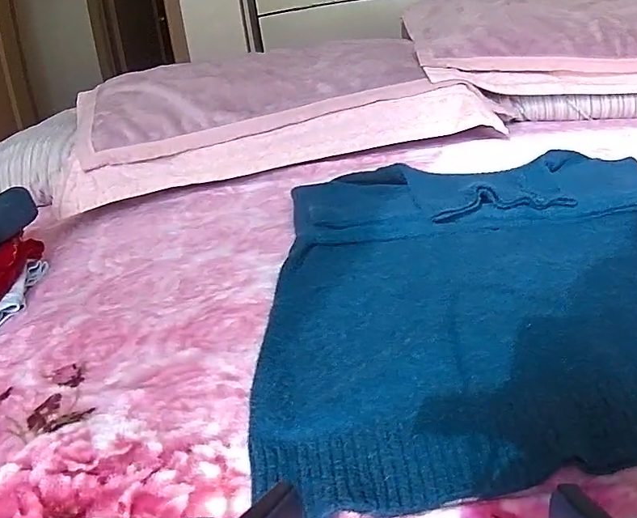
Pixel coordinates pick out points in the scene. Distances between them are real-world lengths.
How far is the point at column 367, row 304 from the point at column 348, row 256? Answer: 110 millimeters
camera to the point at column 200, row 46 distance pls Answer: 2318 millimeters
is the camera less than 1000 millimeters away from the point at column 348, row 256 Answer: yes
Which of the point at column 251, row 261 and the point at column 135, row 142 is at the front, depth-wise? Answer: the point at column 251, row 261
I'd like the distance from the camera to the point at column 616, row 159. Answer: 793 millimeters
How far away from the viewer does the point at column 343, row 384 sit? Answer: 395 millimeters
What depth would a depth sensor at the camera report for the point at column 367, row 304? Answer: 498 millimeters
